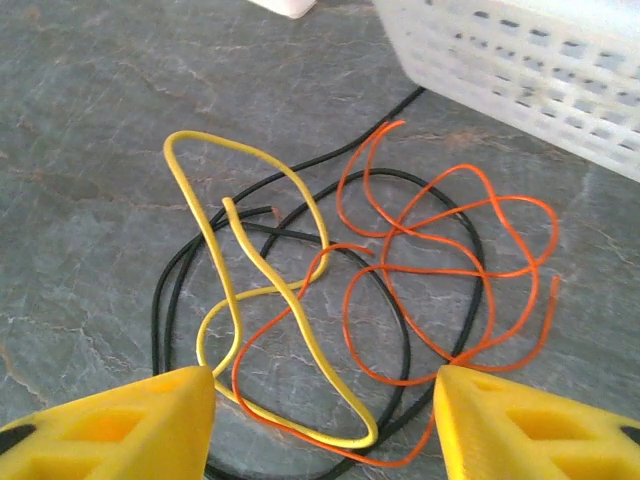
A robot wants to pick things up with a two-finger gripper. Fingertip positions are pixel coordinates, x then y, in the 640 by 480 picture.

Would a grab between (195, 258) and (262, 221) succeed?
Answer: No

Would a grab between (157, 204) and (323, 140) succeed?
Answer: Yes

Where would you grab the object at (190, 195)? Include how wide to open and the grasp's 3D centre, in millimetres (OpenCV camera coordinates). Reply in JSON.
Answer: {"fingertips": [[176, 214], [246, 201]], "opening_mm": 36, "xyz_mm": [-54, -14, 185]}

